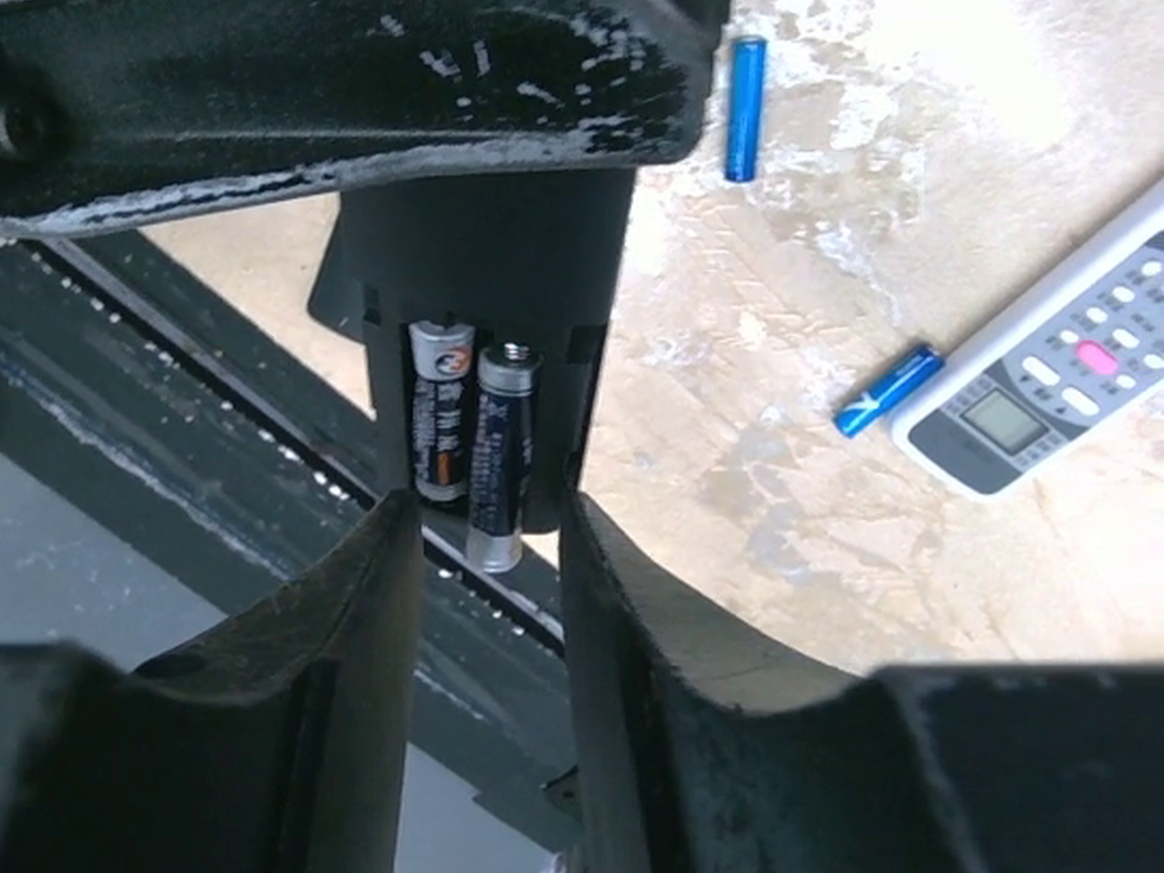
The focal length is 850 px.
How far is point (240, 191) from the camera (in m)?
0.088
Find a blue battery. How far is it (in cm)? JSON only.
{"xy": [919, 369], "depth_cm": 29.3}
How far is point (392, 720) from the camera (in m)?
0.109
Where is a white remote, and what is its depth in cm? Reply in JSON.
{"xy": [1070, 354], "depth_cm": 27.2}
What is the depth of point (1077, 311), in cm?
26.4
